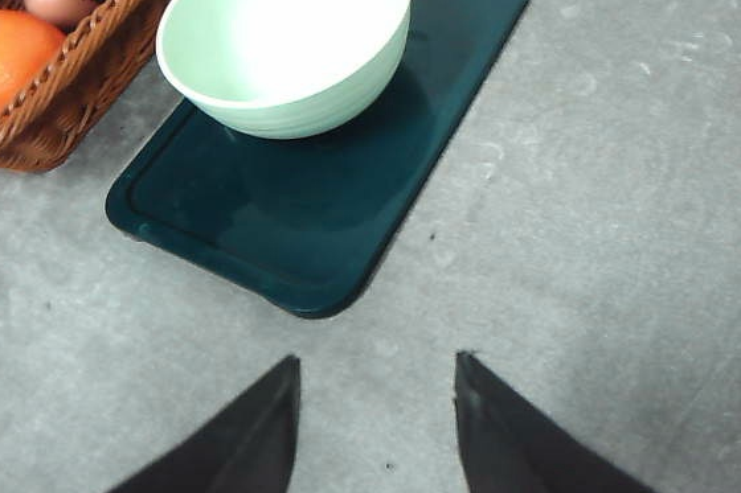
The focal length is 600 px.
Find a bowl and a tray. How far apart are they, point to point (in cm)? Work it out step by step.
Bowl: at (279, 38), depth ≈ 35.3 cm
Tray: at (291, 218), depth ≈ 30.8 cm
Gap in the image plane ≈ 10.8 cm
Depth gap = 35.3 - 30.8 = 4.5 cm
Total distance = √(gap in the image plane² + depth gap²) = √(10.8² + 4.5²) = 11.7 cm
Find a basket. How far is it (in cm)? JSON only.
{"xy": [36, 132], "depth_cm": 33.2}
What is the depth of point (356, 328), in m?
0.274
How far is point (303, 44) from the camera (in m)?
0.353
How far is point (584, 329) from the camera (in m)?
0.254
